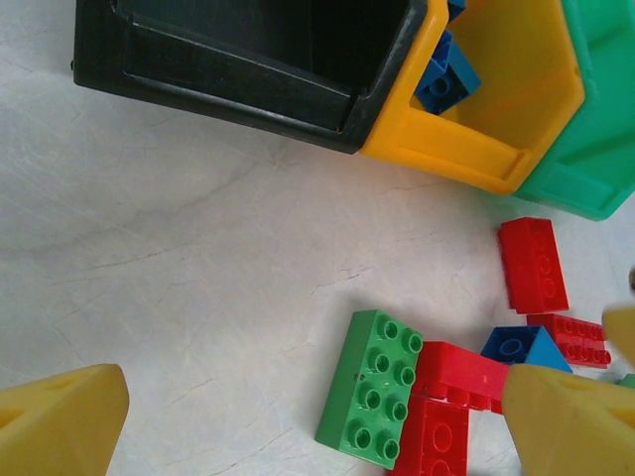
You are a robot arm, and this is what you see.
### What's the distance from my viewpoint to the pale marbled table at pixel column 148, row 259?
In camera coordinates, the pale marbled table at pixel column 148, row 259 has a depth of 15.6 cm.

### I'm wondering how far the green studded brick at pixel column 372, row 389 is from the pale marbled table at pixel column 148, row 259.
The estimated distance from the green studded brick at pixel column 372, row 389 to the pale marbled table at pixel column 148, row 259 is 11.0 cm.

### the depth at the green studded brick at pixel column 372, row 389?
The distance from the camera to the green studded brick at pixel column 372, row 389 is 17.0 cm.

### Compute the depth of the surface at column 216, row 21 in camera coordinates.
The surface at column 216, row 21 is at a depth of 19.4 cm.

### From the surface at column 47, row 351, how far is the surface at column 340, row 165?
The surface at column 340, row 165 lies at a distance from the surface at column 47, row 351 of about 15.9 cm.

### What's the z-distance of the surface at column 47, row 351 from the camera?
The estimated depth of the surface at column 47, row 351 from the camera is 13.3 cm.

